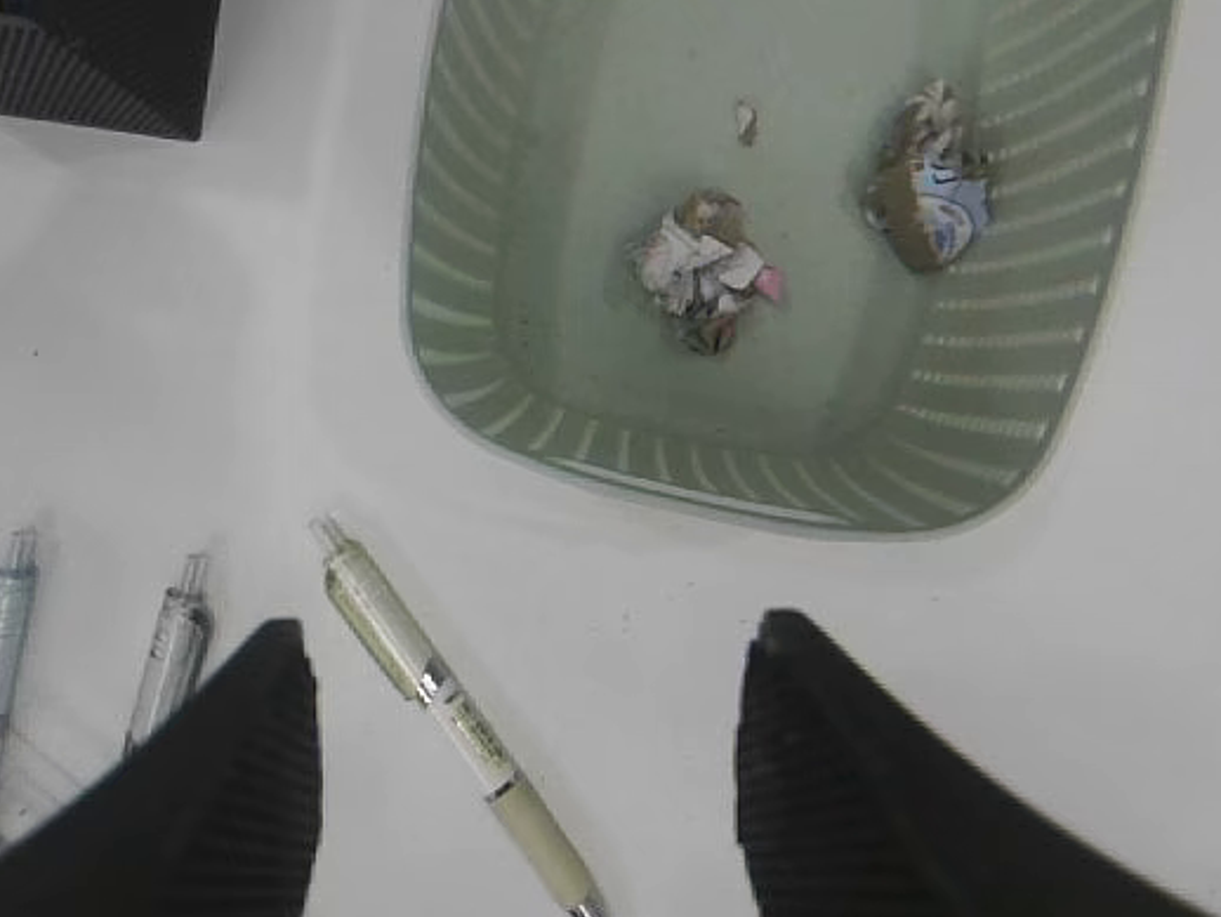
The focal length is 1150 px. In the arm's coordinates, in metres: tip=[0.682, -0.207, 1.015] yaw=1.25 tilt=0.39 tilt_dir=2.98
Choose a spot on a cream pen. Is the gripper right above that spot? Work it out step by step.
Cream pen: at (460, 736)
Spot straight below the gripper: (557, 461)
Error right in the picture ~ -0.028 m
Error up in the picture ~ -0.079 m
Picture right, in the arm's axes = (cos(yaw), sin(yaw)) = (cos(1.25), sin(1.25)) = (0.315, 0.949)
Picture up, in the arm's axes = (-sin(yaw), cos(yaw)) = (-0.949, 0.315)
Move = error right * picture right + error up * picture up = -0.028 * (0.315, 0.949) + (-0.079) * (-0.949, 0.315) = (0.066, -0.051) m
New position = tip + move = (0.682, -0.207) + (0.066, -0.051) = (0.748, -0.258) m
Length of the move = sqrt(0.066**2 + (-0.051)**2) = 0.083 m
Lined up (within 0.02 m)? 0.083 >= 0.02, so no
